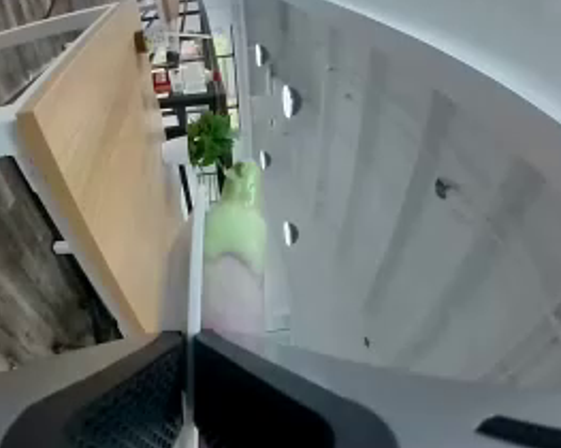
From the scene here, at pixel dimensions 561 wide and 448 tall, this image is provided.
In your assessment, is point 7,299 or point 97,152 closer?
point 97,152

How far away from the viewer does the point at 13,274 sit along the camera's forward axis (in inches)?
42.50

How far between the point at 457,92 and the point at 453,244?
9.108 feet

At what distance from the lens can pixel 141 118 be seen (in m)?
0.759

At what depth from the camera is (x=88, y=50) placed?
1.306ft

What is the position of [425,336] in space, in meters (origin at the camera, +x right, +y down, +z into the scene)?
(2.053, 1.561, 4.527)

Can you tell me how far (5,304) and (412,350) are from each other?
5.216 m

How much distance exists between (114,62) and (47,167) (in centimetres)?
35.7

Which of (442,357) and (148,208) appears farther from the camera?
(442,357)

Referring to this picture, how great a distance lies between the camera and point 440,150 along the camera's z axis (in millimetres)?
3816

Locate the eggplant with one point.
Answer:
(237, 248)

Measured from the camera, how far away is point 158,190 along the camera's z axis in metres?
0.930

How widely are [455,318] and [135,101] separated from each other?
14.079 feet

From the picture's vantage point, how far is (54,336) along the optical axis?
1385mm

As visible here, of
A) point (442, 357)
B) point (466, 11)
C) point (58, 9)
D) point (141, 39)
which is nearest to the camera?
point (141, 39)

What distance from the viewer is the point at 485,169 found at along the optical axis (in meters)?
3.168

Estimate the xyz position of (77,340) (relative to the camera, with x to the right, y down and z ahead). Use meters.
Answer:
(-1.170, 0.750, 1.655)

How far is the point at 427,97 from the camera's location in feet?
12.481
